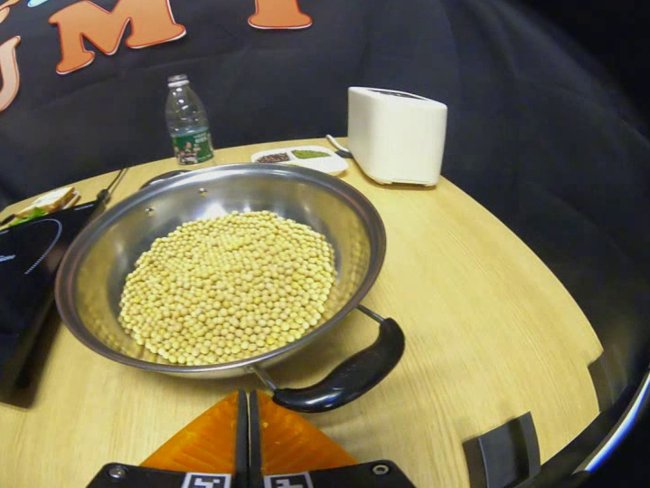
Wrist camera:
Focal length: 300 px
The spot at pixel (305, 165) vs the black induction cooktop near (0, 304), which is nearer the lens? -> black induction cooktop near (0, 304)
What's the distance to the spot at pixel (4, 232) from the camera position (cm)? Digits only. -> 24.4
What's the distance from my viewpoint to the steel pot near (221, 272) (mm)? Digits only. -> 225
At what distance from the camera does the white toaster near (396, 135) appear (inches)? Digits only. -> 14.6
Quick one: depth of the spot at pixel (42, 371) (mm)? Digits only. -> 127
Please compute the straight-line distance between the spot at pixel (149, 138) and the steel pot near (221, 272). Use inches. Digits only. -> 24.0
